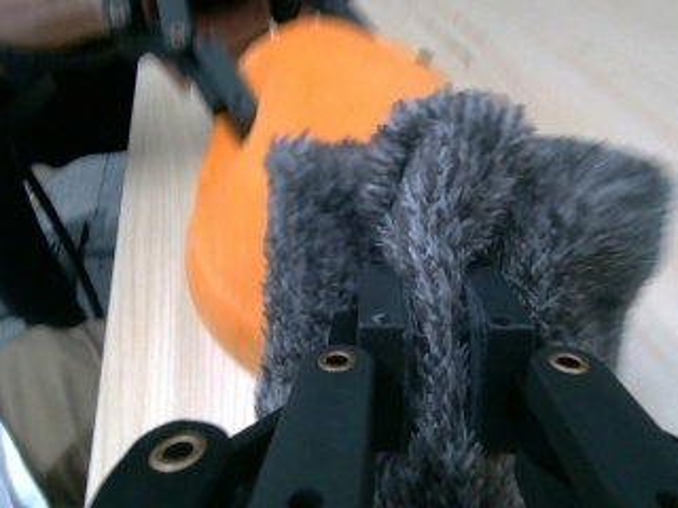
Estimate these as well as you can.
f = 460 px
Q1. Now find how far the surface at column 518, row 176 is from the grey fur at column 460, row 200.
A1. roughly 1.3cm

Q2. Which object has the greater depth, the grey fur at column 460, row 200 or the surface at column 136, row 119?
A2. the surface at column 136, row 119

Q3. Which sits in front relative to the camera, the surface at column 181, row 191 or the surface at column 518, row 176?
A3. the surface at column 518, row 176

Q4. distance camera the surface at column 617, row 58
A4. roughly 31.1cm

Q5. Report the depth value at the surface at column 316, row 483.
A5. roughly 4.7cm

Q6. In this picture, how far from the camera is the surface at column 22, row 422?
A6. roughly 30.0cm

Q7. please estimate depth for the surface at column 462, row 335
A7. roughly 7.8cm

Q8. Calculate the distance from the surface at column 617, row 58 to the surface at column 22, row 422.
A8. roughly 46.3cm

